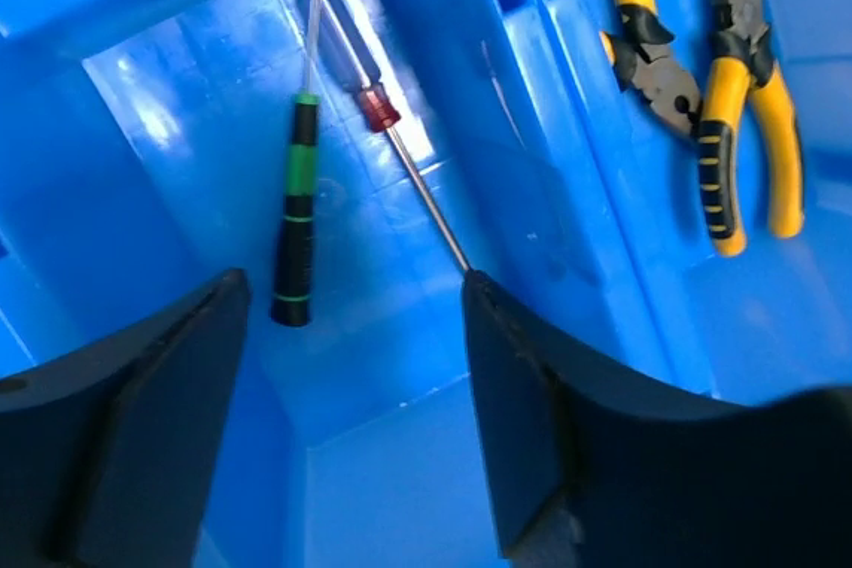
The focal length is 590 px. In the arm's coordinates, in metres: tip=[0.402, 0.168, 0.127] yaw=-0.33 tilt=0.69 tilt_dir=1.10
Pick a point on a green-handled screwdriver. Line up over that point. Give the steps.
Green-handled screwdriver: at (294, 251)
Going straight down, the gripper lands at: (334, 205)
Offset right in the picture ≈ -0.018 m
Offset up in the picture ≈ -0.017 m
Picture right, in the arm's axes = (cos(yaw), sin(yaw)) = (cos(-0.33), sin(-0.33)) = (0.946, -0.324)
Picture up, in the arm's axes = (-sin(yaw), cos(yaw)) = (0.324, 0.946)
Move = offset right × picture right + offset up × picture up = -0.018 × (0.946, -0.324) + (-0.017) × (0.324, 0.946) = (-0.023, -0.010) m
Target = tip + move = (0.402, 0.168) + (-0.023, -0.010) = (0.379, 0.158) m
Distance to move = √((-0.023)² + (-0.010)²) = 0.025 m
Lined up to begin with (within 0.02 m)? 0.025 ≥ 0.02, so no
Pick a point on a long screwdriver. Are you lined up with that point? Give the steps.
Long screwdriver: at (376, 106)
Going straight down, the gripper lands at: (334, 205)
Offset right in the picture ≈ 0.017 m
Offset up in the picture ≈ 0.043 m
Picture right, in the arm's axes = (cos(yaw), sin(yaw)) = (cos(-0.33), sin(-0.33)) = (0.946, -0.324)
Picture up, in the arm's axes = (-sin(yaw), cos(yaw)) = (0.324, 0.946)
Move = offset right × picture right + offset up × picture up = 0.017 × (0.946, -0.324) + 0.043 × (0.324, 0.946) = (0.030, 0.035) m
Target = tip + move = (0.402, 0.168) + (0.030, 0.035) = (0.432, 0.203) m
Distance to move = √(0.030² + 0.035²) = 0.046 m
Lined up (within 0.02 m)? 0.046 ≥ 0.02, so no
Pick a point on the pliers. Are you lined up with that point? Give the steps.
Pliers: at (744, 69)
Going straight down, the gripper lands at: (334, 205)
Offset right in the picture ≈ 0.170 m
Offset up in the picture ≈ 0.060 m
Picture right, in the arm's axes = (cos(yaw), sin(yaw)) = (cos(-0.33), sin(-0.33)) = (0.946, -0.324)
Picture up, in the arm's axes = (-sin(yaw), cos(yaw)) = (0.324, 0.946)
Move = offset right × picture right + offset up × picture up = 0.170 × (0.946, -0.324) + 0.060 × (0.324, 0.946) = (0.180, 0.002) m
Target = tip + move = (0.402, 0.168) + (0.180, 0.002) = (0.582, 0.170) m
Distance to move = √(0.180² + 0.002²) = 0.180 m
Lined up (within 0.02 m)? 0.180 ≥ 0.02, so no
